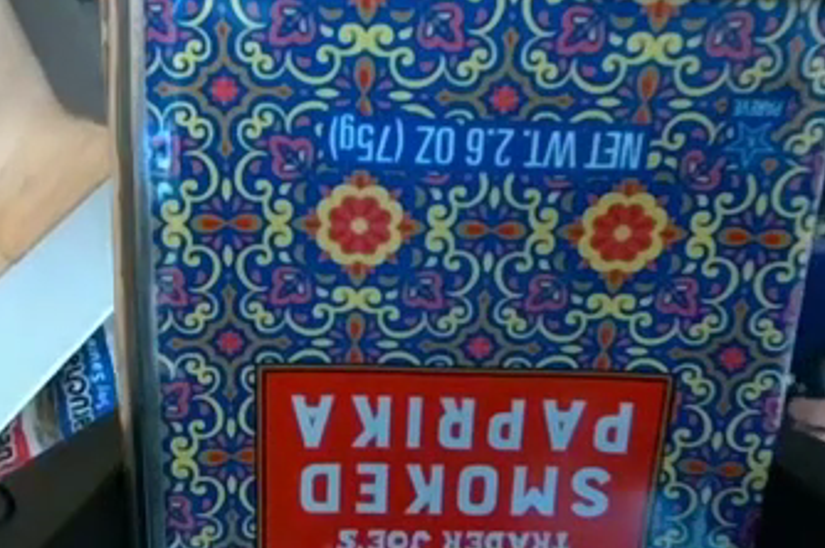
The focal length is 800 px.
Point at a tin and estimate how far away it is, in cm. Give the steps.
Position in the image: (477, 324)
Opposite edges: (118, 325), (795, 340)
Size in pixels = √((795 − 118)² + (340 − 325)²) = 677 px
Actual size ≈ 5.9 cm
Depth = focal length × actual size / size in pixels = 800 × 5.9 / 677 = 7.0 cm
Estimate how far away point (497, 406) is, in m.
0.070
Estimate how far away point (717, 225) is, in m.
0.066
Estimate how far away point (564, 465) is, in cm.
7.2
